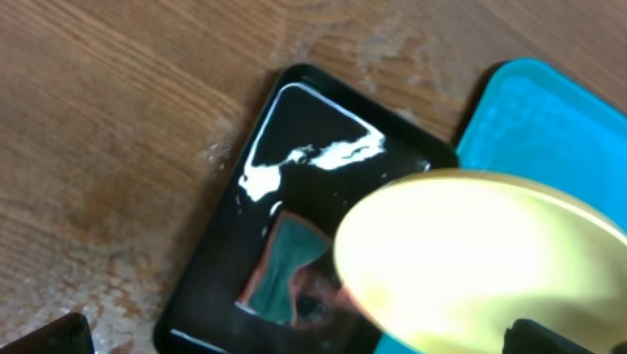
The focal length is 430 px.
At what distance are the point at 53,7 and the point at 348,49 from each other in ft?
0.830

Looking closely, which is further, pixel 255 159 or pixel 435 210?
pixel 255 159

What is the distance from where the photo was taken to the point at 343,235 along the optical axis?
264mm

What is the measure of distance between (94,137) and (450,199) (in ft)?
0.940

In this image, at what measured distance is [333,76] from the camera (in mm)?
385

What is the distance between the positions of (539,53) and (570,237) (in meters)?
0.305

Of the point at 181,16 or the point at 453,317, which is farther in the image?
the point at 181,16

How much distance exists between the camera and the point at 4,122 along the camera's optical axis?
33.2 centimetres

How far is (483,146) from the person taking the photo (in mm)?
440

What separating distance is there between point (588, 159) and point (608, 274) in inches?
12.00

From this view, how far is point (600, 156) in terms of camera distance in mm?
479

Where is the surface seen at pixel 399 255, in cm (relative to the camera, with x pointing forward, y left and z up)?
(27.1, -5.5, -4.9)

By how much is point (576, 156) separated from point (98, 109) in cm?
48.3

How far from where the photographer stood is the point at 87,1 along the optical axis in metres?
0.344

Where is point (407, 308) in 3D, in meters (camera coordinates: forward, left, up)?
(0.290, -0.064, -0.090)

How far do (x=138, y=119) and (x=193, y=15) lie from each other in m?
0.102

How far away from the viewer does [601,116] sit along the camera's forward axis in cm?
47.2

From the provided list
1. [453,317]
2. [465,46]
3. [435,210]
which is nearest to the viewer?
[435,210]

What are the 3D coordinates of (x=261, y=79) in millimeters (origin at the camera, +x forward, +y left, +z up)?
(383, 47, 87)

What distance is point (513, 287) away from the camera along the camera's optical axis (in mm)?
255

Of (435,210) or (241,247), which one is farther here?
(241,247)

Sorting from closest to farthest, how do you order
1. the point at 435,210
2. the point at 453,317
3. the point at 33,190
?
the point at 435,210, the point at 453,317, the point at 33,190

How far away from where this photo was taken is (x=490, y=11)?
17.27 inches
